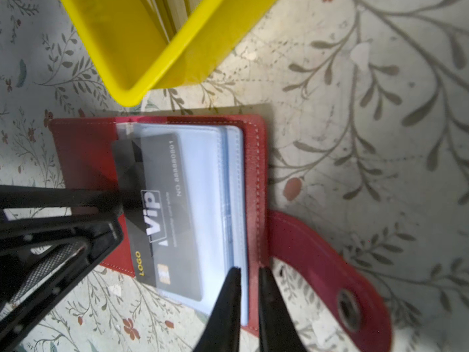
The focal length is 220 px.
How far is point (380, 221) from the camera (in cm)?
8.5
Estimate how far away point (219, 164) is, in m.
0.096
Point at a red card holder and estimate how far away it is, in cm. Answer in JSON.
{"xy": [306, 251], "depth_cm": 9.4}
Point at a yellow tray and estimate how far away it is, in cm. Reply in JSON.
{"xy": [105, 14], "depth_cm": 9.2}
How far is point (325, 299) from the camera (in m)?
0.090
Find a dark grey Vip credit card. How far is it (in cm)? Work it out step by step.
Position in the image: (149, 170)
Edge pixels: (143, 137), (171, 292)
Apparent span = √((171 − 143)² + (292 − 137)²) = 158 px
Actual span ≈ 8.0 cm
Depth = focal length × actual span ÷ apparent span = 220 × 8.0 ÷ 158 = 11.1 cm
